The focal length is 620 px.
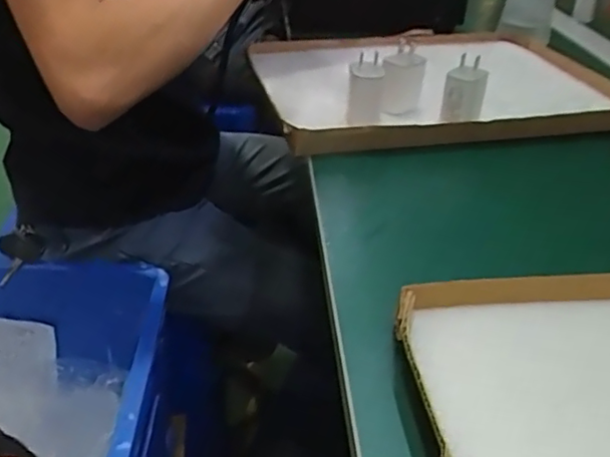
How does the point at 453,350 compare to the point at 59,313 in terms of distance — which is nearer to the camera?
the point at 453,350

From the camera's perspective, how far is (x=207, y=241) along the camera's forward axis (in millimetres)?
790

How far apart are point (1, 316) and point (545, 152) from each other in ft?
2.187

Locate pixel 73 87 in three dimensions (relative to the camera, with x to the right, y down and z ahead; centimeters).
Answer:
(-18.9, -11.5, 50.3)

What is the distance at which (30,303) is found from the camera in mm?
771

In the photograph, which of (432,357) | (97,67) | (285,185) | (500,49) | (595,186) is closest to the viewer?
(432,357)

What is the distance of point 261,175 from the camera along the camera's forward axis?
1.040m

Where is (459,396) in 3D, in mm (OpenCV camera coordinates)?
(79, 86, 315)

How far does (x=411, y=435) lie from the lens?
274mm

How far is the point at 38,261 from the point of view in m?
0.763

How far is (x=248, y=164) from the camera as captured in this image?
3.388 ft

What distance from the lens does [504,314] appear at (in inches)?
13.36

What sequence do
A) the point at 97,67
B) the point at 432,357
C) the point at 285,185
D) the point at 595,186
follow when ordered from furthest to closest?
the point at 285,185 > the point at 595,186 > the point at 97,67 > the point at 432,357

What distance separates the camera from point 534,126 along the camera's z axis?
1.866 feet

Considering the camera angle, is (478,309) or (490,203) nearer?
(478,309)

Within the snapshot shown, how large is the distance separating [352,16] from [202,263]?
25.07 inches

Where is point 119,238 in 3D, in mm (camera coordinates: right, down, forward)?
(-236, 12, 787)

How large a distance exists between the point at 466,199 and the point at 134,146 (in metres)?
0.432

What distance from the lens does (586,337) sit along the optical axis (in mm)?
326

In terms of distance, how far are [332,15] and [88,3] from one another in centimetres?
76.1

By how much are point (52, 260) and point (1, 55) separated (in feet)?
0.810

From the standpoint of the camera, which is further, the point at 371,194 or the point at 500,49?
the point at 500,49

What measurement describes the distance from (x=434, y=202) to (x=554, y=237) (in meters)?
0.115
